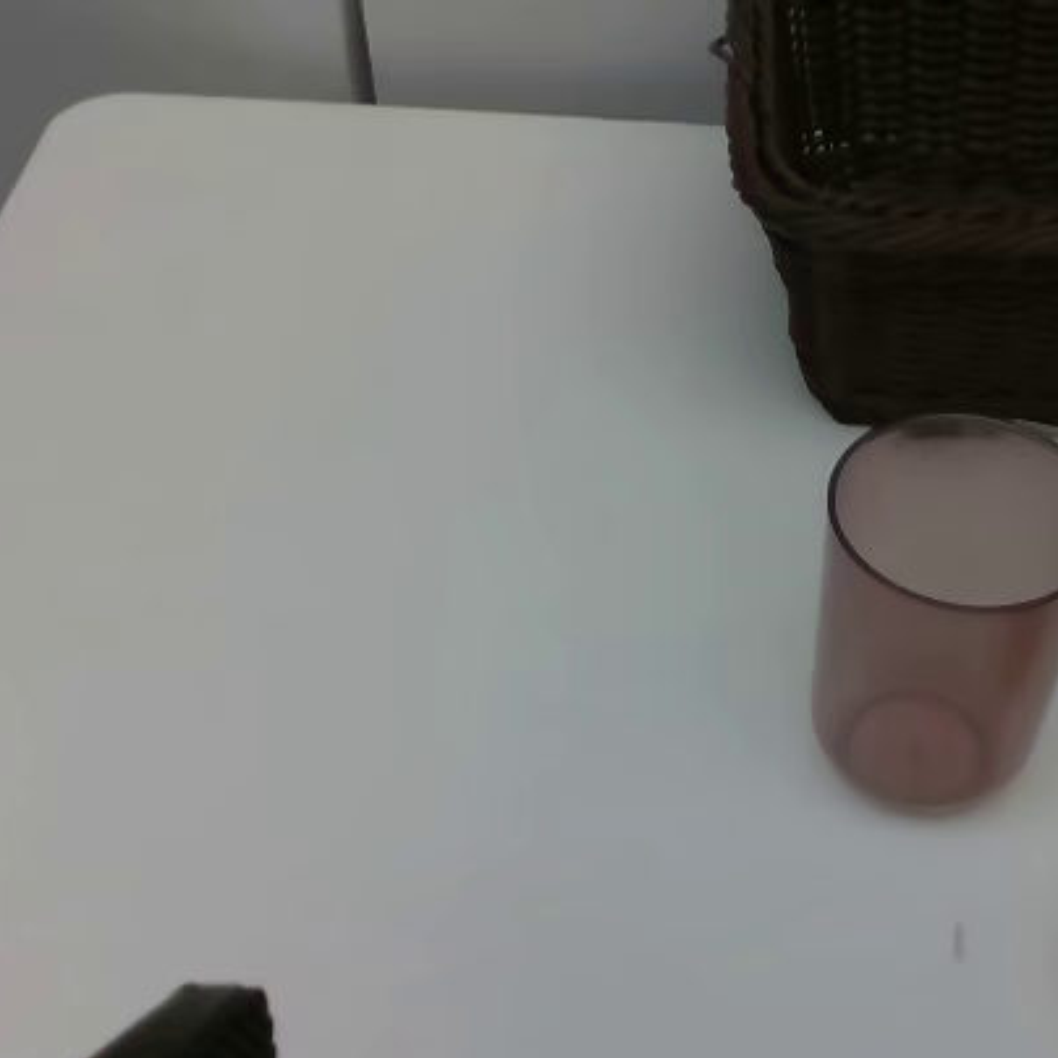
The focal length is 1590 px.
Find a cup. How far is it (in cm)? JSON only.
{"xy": [957, 616], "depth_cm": 38.0}
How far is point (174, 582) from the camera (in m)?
0.504
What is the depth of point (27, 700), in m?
0.472
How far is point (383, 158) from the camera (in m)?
0.658
